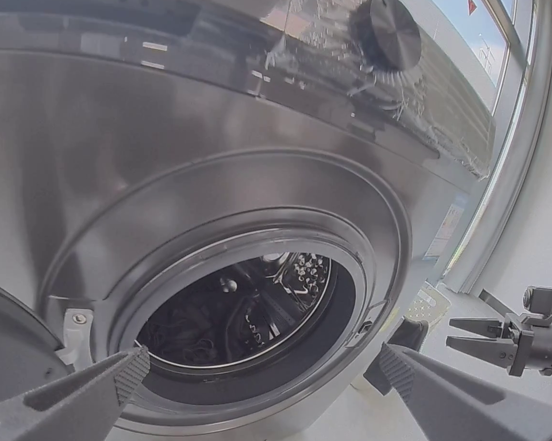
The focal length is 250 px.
am i right that point (332, 308) is further from camera than point (78, 268)
True or false?
Answer:
true
How do point (102, 223) and point (225, 372) compare, which is closer to the camera?
Answer:
point (102, 223)
What is the depth value of point (251, 423) (centimeters)? Just the number.
Answer:
37.6
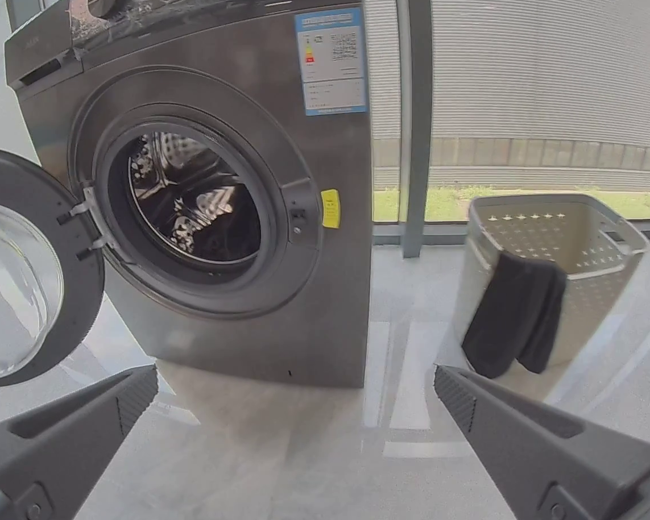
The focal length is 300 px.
am i right that point (289, 252) is further from camera than point (392, 197)
True or false?
Answer:
false
How do point (454, 278) and point (384, 429) compare, which is closer to the camera?
Answer:
point (384, 429)
What is the depth value of point (293, 300) (centimeters)? Just the number.
Answer:
49.1
